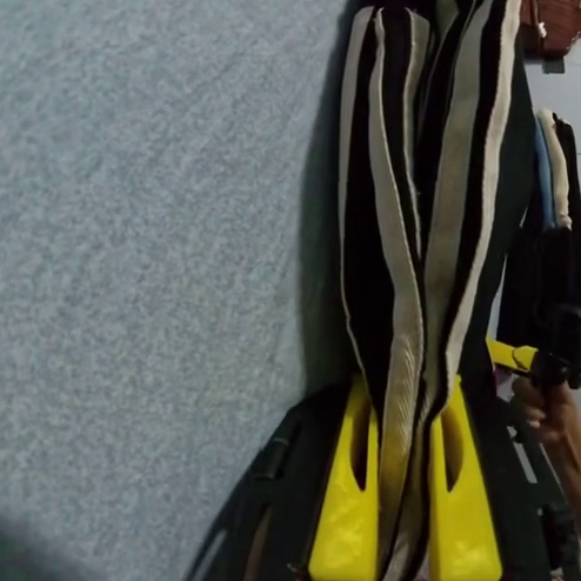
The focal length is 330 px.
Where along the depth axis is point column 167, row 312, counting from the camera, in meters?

Around 0.091 meters.

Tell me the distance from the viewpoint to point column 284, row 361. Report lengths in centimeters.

Around 12.4 centimeters.

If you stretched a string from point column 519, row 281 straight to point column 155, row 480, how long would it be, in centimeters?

Around 74.5 centimeters.

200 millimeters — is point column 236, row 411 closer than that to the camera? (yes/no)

Yes.

